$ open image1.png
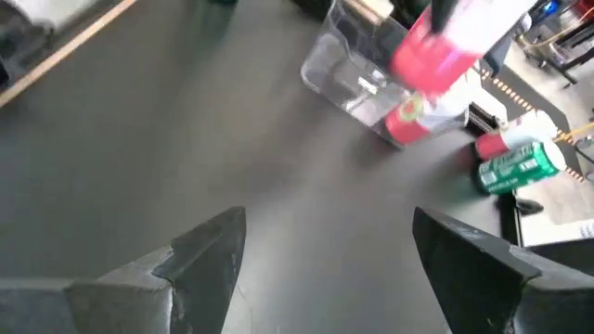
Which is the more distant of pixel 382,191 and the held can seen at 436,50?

pixel 382,191

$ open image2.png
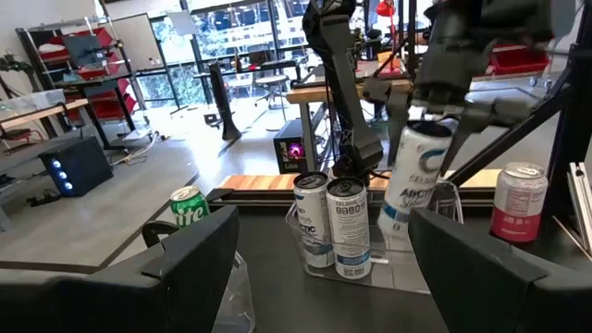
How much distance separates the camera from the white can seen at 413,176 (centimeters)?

36.2 cm

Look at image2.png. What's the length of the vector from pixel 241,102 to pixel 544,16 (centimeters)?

492.4 cm

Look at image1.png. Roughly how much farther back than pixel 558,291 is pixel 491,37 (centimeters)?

18.0 cm

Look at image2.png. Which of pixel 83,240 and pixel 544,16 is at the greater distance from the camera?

pixel 83,240

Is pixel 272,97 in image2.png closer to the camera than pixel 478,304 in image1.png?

no

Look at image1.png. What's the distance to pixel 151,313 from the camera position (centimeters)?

5.1 cm

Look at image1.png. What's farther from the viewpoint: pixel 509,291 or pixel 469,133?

pixel 469,133

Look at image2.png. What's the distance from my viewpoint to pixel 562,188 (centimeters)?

51.6 cm

